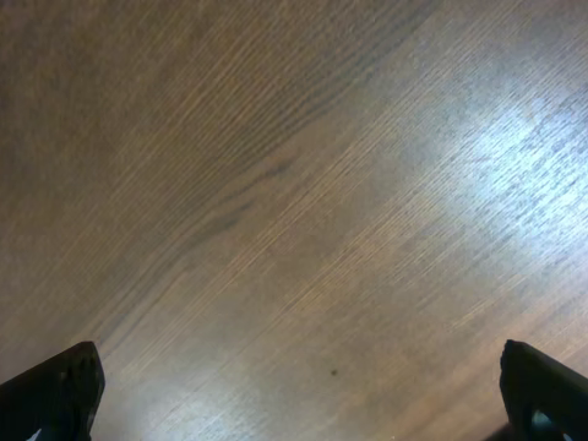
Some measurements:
The depth of the spot at pixel column 566, row 419 is 2.7 in.
The direct distance between the spot at pixel column 249, row 208 and the spot at pixel column 566, row 419 works out to 8.3 in.
The distance separating the spot at pixel column 569, row 230 and the spot at pixel column 535, row 388 is roughly 10.2 in.
The distance between the lens and the spot at pixel column 535, row 388 is 3.1 in.
The estimated depth of the spot at pixel column 99, row 373 from the camera is 3.9 in.
Between the spot at pixel column 103, row 260 and the spot at pixel column 99, row 373, the distance is 7.4 in.
From the lens, the spot at pixel column 233, row 107 is about 9.3 in away.
